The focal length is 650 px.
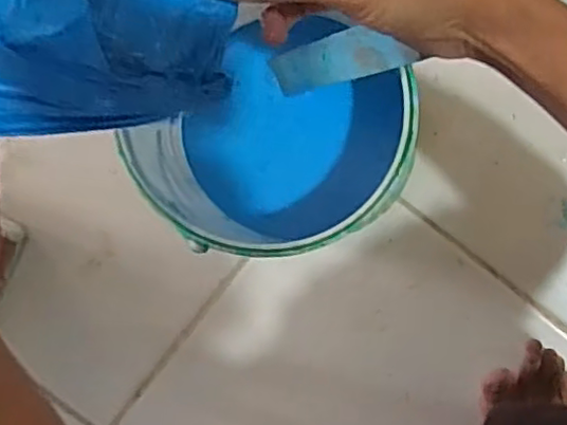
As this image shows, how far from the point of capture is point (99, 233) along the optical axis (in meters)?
0.631

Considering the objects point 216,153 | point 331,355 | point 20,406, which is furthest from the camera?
point 331,355

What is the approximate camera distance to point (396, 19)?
0.864 ft

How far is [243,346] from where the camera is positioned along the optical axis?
2.014 ft

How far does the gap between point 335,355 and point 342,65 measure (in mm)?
280

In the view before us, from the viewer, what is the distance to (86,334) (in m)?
0.637

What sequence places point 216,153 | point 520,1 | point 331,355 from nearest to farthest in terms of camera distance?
point 520,1
point 216,153
point 331,355

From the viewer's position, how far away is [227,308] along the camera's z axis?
24.24 inches

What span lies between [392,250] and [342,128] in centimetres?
12.9

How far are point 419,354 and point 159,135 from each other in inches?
10.99

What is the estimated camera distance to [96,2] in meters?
0.262

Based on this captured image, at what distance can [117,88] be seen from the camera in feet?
1.112

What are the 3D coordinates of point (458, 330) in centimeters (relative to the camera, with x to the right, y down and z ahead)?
(15.3, 10.4, 55.4)

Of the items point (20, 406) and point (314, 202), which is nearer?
point (20, 406)

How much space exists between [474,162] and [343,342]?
199mm

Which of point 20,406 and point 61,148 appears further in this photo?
point 61,148

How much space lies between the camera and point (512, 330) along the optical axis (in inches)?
21.55

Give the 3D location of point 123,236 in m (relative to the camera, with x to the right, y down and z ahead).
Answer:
(-0.130, 0.020, 0.630)

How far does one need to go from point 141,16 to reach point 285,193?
0.263 metres

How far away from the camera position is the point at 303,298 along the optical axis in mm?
598

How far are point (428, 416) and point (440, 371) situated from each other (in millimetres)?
40

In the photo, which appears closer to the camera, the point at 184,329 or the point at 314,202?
the point at 314,202

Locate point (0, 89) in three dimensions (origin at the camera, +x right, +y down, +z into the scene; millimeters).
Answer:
(-116, -54, 325)
